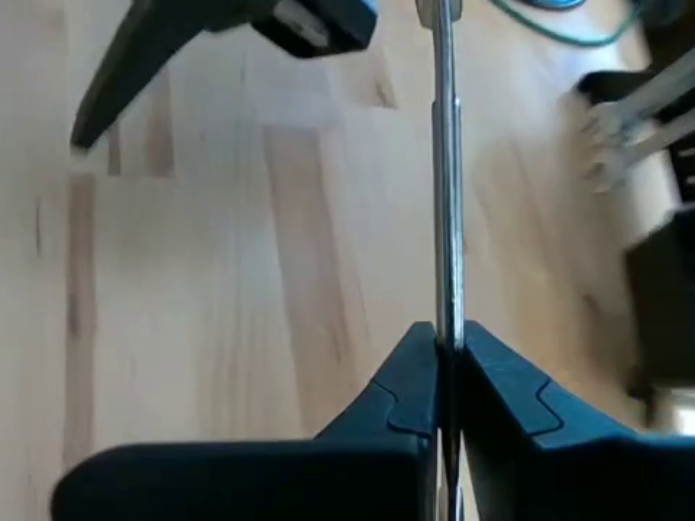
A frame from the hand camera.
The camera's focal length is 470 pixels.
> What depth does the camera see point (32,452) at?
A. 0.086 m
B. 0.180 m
B. 0.180 m
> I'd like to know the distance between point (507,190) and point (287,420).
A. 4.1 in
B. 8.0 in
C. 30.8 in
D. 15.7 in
B. 8.0 in
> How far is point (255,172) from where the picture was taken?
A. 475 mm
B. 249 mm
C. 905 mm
B. 249 mm
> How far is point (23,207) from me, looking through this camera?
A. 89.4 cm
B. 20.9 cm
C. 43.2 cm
B. 20.9 cm
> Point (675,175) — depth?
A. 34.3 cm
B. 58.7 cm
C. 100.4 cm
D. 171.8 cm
A. 34.3 cm
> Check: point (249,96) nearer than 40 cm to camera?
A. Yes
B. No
A. Yes
